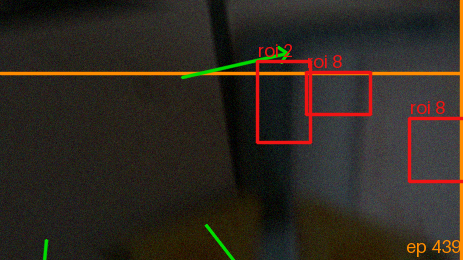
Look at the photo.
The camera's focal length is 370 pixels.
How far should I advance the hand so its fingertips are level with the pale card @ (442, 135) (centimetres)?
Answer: 1.9 cm.
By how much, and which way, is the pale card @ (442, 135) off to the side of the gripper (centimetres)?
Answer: 4.8 cm right, more or less.
